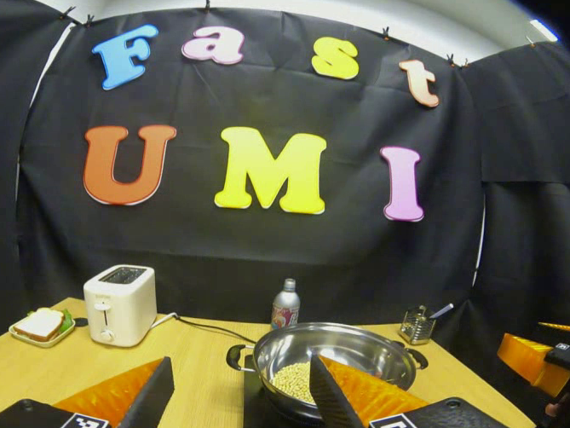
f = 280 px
Which is farther out, pixel (171, 234) or pixel (466, 132)?
Pixel (466, 132) is further away.
Along the viewing direction, how far away is pixel (420, 204)?
86.2 centimeters, roughly.
If I'm looking through this camera, how far away is pixel (310, 102)?
I'd estimate 86.3 centimeters.
